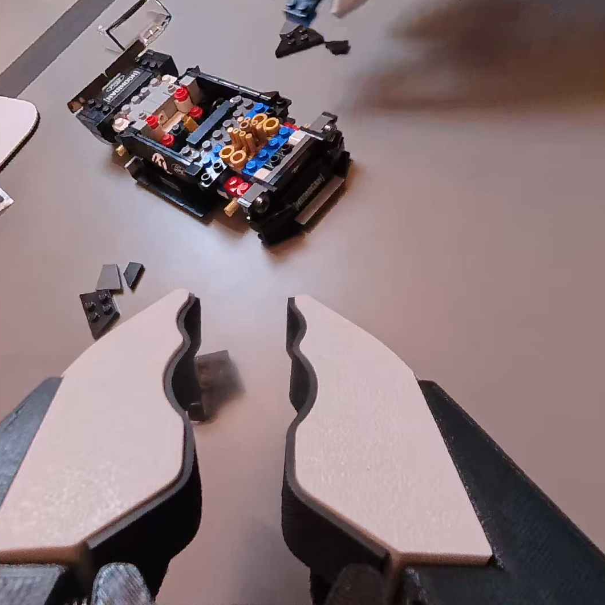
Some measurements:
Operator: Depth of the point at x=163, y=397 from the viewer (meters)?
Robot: 0.084 meters
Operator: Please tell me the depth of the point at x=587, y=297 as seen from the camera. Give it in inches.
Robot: 7.3 inches
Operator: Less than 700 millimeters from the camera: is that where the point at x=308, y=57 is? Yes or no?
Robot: yes
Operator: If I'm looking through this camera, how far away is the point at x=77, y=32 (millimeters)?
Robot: 385 millimeters
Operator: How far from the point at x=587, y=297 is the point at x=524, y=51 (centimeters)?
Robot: 14.5 centimeters
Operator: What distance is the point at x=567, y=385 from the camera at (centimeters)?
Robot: 16.9 centimeters
